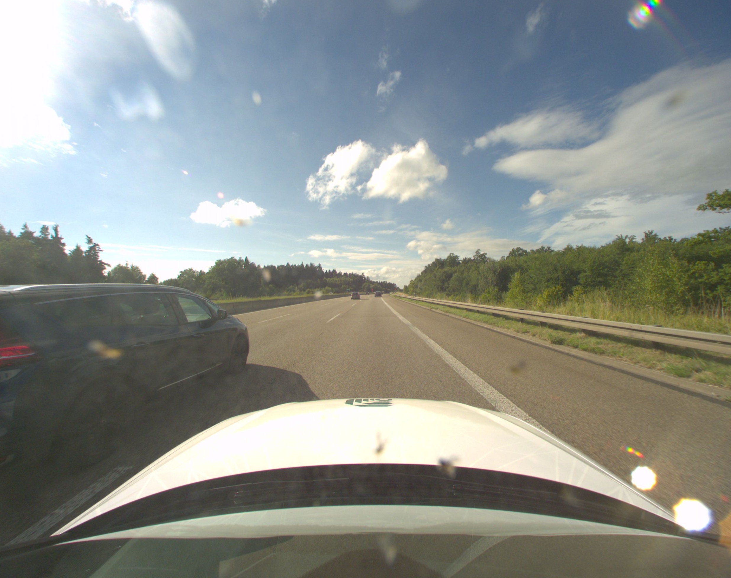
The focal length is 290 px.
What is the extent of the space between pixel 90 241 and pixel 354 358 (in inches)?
3827

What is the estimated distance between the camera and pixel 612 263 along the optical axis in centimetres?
4467

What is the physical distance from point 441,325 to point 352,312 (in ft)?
31.9

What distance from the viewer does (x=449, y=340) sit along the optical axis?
8776mm

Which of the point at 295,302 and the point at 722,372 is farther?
the point at 295,302

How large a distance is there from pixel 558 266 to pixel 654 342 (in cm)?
5042

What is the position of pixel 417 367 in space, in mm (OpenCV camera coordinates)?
(1023, 1526, 5700)

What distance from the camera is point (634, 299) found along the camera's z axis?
12.3 meters

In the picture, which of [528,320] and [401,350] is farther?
[528,320]

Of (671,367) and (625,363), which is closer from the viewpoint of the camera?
(671,367)

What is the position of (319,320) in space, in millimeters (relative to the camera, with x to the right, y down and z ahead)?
(-2496, 1674, 15435)

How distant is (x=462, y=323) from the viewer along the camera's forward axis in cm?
1327

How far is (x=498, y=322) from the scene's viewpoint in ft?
40.0

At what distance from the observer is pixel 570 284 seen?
45.2 metres

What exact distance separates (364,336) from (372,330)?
4.30 feet

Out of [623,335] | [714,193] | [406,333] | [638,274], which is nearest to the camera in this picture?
[623,335]

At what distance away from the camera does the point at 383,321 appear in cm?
1428

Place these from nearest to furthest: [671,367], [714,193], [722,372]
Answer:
[722,372] → [671,367] → [714,193]

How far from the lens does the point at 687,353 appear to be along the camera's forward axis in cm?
561

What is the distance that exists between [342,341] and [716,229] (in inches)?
1273

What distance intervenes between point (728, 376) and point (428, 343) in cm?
547

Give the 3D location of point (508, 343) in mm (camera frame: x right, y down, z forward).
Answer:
(4152, 1546, 8345)

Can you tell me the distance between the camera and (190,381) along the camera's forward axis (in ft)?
12.8
